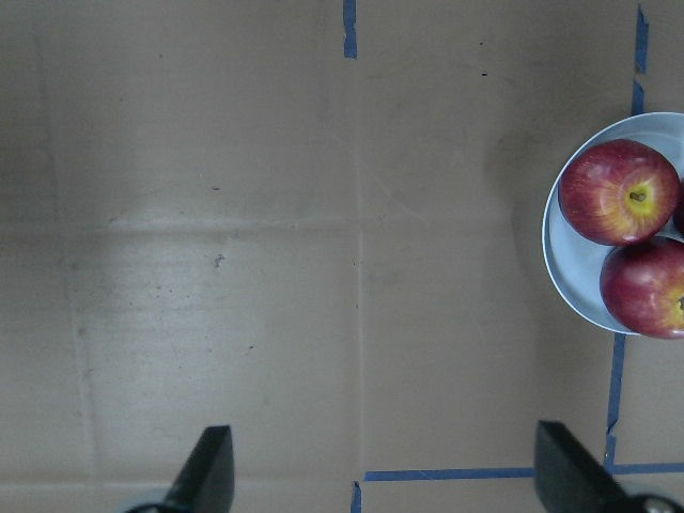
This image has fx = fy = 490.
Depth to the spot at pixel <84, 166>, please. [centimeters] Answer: Around 40.5 centimeters.
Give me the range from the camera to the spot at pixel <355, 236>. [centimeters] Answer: Around 41.9 centimeters.
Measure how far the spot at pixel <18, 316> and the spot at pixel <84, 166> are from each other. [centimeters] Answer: Around 14.6 centimeters.
